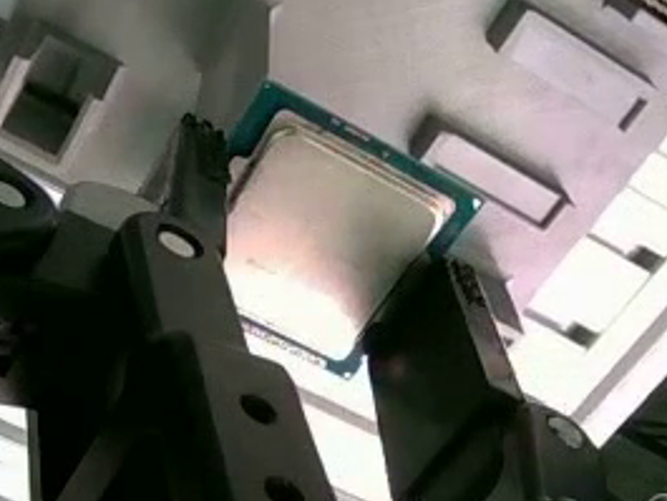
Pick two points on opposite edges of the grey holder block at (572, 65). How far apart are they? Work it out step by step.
Physical size ≈ 6.0 cm
Edges: (495, 17), (640, 108)
Apparent size = √((640 - 495)² + (108 - 17)²) = 171 px
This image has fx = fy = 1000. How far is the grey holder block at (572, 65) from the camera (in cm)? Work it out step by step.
Depth = focal length · physical size / apparent size = 1000 · 6.0 / 171 = 35.1 cm
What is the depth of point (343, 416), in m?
0.425
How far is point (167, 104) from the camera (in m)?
0.349
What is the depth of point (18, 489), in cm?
44.9
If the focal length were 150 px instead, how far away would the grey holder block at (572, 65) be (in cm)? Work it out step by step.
Depth = focal length · physical size / apparent size = 150 · 6.0 / 171 = 5.3 cm
